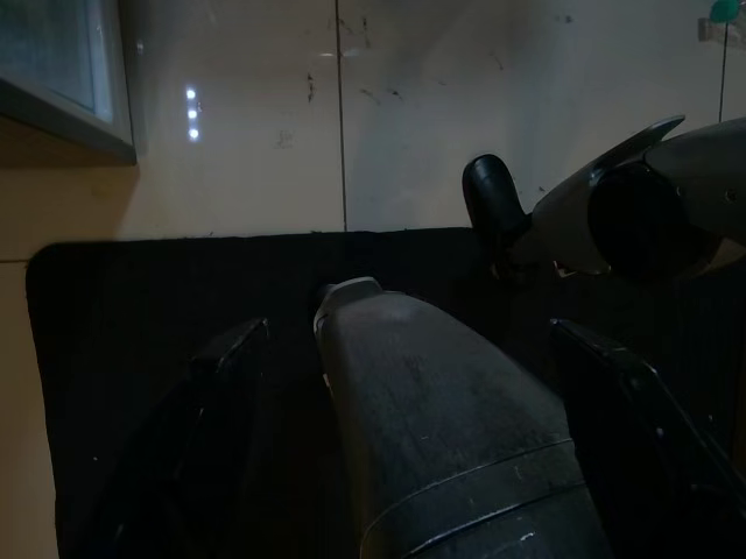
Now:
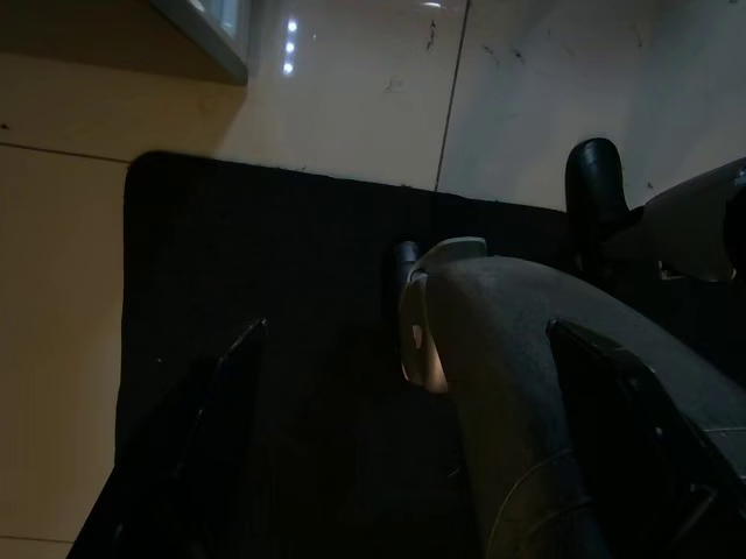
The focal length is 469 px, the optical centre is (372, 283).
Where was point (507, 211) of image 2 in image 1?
[418, 237]
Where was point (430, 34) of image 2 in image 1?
[309, 87]
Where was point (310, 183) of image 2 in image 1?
[221, 246]
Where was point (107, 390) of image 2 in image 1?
[42, 504]
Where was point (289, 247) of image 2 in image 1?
[212, 313]
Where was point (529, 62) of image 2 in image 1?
[407, 97]
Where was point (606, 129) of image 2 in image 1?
[491, 144]
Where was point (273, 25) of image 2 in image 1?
[154, 100]
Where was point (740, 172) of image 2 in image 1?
[592, 175]
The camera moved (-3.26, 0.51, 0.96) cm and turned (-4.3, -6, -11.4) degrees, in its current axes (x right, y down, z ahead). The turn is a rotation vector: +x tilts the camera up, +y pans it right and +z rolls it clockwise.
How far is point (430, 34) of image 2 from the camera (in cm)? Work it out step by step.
Match in image 1: (309, 87)
Lens distortion: small
With the camera's turn undone = (309, 87) rotated by (4.3, 6, 11.4) degrees = (401, 41)
Parallax in x = 401 - 430 = -29 px
Pixels from centre = 401 - 372 = 29 px
Depth = (focal length × move right - pixels from centre × move ahead) / parallax = (469 × (-3.26) - 29 × 0.96) / (-29) = (-1528.94 - 27.84) / (-29) = -1556.78 / (-29) = 53.7 cm
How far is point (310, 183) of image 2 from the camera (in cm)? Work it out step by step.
Match in image 1: (221, 246)
Lens distortion: small
With the camera's turn undone = (221, 246) rotated by (4.3, 6, 11.4) degrees = (285, 188)
Parallax in x = 285 - 310 = -25 px
Pixels from centre = 285 - 372 = -87 px
Depth = (focal length × move right - pixels from centre × move ahead) / parallax = (469 × (-3.26) - (-87) × 0.96) / (-25) = (-1528.94 - (-83.52)) / (-25) = -1445.42 / (-25) = 57.8 cm
